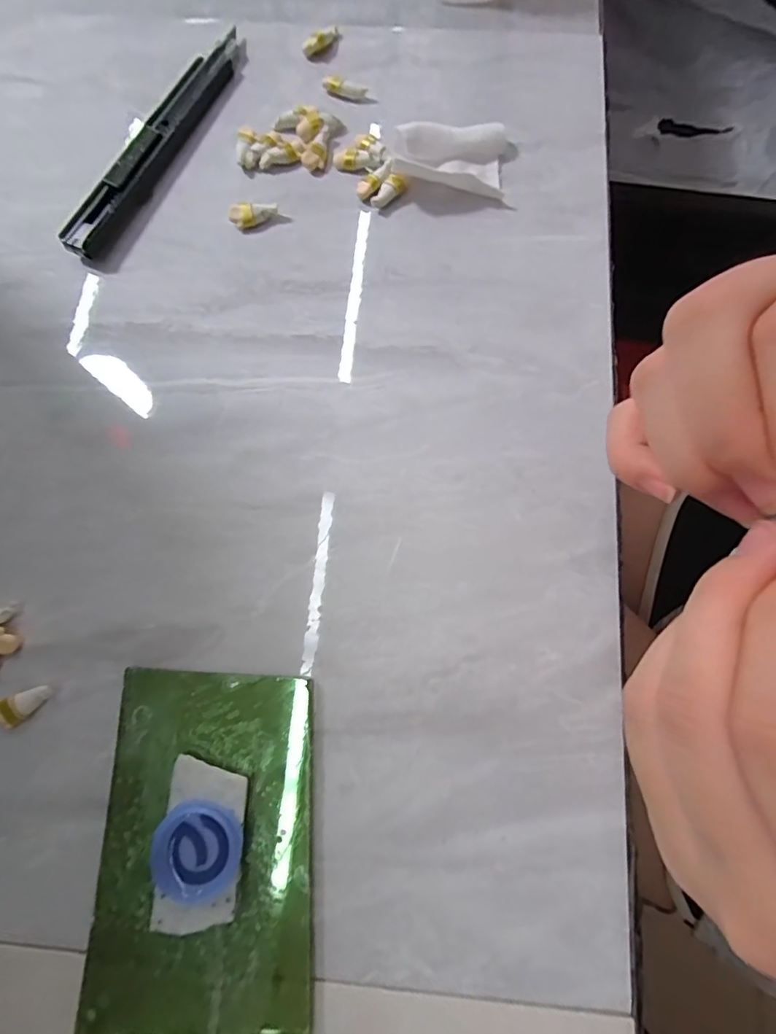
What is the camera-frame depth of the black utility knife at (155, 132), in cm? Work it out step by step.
Edges: (238, 40), (73, 253)
Real span parallel to the image plane ≈ 12.3 cm
Span in the image = √((238 - 73)² + (253 - 40)²) = 269 px
Focal length ≈ 470 px
Distance from the camera = focal length × real span / span in the image = 470 × 12.3 / 269 = 21.5 cm
